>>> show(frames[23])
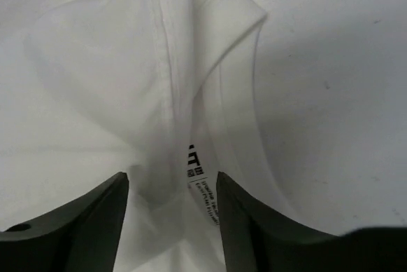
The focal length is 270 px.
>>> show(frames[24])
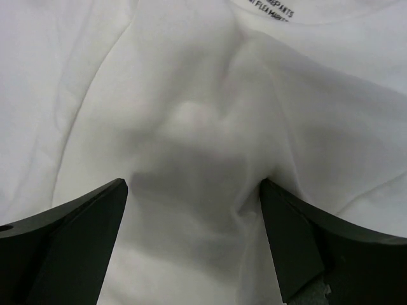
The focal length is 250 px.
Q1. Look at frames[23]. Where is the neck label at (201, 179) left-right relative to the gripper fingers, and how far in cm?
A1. Right 1.8 centimetres

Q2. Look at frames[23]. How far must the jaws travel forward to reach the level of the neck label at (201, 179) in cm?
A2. 1.6 centimetres

